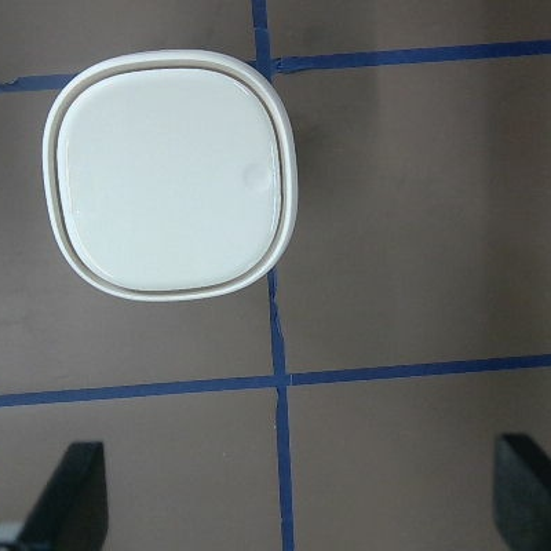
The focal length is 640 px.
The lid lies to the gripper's left.
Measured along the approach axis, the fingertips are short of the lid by 177mm.
